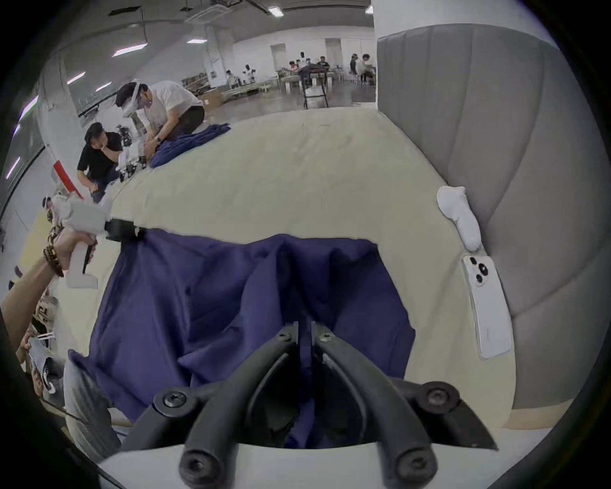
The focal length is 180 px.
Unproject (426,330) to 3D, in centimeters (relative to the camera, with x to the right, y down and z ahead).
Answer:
(14.2, 10.0, 16.7)

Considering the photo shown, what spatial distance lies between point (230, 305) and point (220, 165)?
438 mm

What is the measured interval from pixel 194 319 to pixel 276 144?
1.641 feet

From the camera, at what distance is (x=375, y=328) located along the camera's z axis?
164 millimetres

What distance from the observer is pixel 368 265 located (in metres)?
0.210

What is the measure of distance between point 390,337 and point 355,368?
0.125 m

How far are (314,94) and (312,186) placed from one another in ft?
9.203

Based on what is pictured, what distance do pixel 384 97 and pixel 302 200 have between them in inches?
26.73

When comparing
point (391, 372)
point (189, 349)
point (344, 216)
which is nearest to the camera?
point (391, 372)

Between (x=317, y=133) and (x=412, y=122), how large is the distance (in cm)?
30.1

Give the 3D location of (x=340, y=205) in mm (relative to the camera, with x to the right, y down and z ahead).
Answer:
(59, -68, 299)

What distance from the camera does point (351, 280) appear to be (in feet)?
0.645

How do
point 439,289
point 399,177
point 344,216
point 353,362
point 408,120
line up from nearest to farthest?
1. point 353,362
2. point 439,289
3. point 344,216
4. point 399,177
5. point 408,120

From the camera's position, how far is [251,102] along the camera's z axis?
3988 mm

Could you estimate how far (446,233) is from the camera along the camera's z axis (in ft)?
0.779

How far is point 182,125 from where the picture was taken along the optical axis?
0.932 meters

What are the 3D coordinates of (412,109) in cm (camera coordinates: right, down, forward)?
(31.4, -39.6, 36.9)

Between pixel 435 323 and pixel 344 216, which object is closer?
pixel 435 323

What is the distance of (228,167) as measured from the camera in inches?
17.30

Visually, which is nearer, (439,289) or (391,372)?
(391,372)

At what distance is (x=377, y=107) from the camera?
667mm

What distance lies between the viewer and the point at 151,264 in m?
0.226

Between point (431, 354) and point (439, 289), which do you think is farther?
point (439, 289)
